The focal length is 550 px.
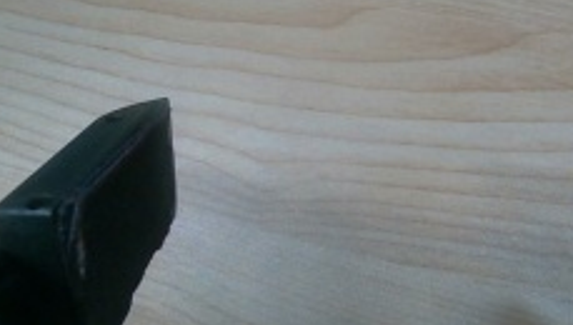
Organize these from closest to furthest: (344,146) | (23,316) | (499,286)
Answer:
(23,316) → (499,286) → (344,146)

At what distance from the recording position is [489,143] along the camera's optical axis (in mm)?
139

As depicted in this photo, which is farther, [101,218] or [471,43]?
[471,43]

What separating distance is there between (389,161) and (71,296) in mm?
89

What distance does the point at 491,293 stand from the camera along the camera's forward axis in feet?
0.385

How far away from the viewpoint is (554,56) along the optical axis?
0.153 m

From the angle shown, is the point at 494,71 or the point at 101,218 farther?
the point at 494,71

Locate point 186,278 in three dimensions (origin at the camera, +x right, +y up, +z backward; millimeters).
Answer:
(-22, -26, -129)

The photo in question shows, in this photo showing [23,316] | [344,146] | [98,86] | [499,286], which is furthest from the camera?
[98,86]

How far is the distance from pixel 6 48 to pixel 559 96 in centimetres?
17.4

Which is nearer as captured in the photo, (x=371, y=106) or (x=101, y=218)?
(x=101, y=218)

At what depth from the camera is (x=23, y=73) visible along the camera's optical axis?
0.176 metres

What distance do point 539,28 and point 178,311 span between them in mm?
131

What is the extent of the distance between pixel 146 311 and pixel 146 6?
4.29 inches

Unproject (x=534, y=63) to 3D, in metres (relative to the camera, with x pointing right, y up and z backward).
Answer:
(0.073, 0.029, -0.153)

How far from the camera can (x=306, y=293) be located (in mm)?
123

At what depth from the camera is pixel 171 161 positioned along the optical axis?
3.92 inches

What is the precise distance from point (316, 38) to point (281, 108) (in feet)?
0.099

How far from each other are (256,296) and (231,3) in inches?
4.11

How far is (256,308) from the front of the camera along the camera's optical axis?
0.403 feet

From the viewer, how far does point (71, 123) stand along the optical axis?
161 millimetres

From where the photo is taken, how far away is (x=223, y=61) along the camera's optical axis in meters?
0.169

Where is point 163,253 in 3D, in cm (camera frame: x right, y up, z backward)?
(-2.8, -2.1, -13.3)
